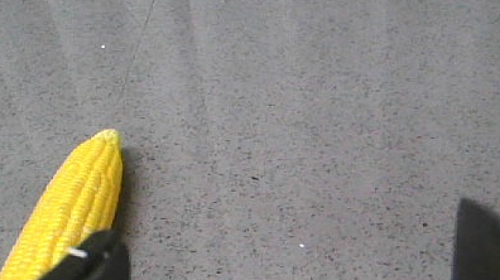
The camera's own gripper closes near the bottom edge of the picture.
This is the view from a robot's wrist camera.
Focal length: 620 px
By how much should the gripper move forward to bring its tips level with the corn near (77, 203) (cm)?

23.4 cm in the pointing direction.

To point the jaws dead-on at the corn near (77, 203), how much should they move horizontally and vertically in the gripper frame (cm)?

It's 12.9 cm to the left and 12.1 cm down.

